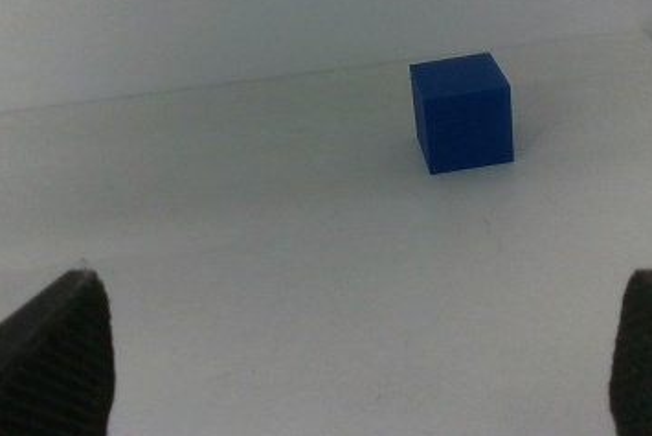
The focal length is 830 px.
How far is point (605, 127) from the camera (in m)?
0.523
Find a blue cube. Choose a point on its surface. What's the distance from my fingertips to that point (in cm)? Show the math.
Where the fingertips would meet: pixel (366, 332), depth ≈ 11.9 cm
Blue cube: pixel (460, 85), depth ≈ 47.2 cm
Forward = object depth - fingertip depth = 47.2 - 11.9 = 35.3 cm
Right of the fingertips ≈ 7.3 cm
Down from the fingertips ≈ -4.6 cm
Distance = sqrt(forward^2 + right^2 + down^2) = sqrt(35.3^2 + 7.3^2 + (-4.6)^2) = 36.3 cm
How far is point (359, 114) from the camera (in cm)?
58.2
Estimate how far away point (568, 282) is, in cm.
40.1
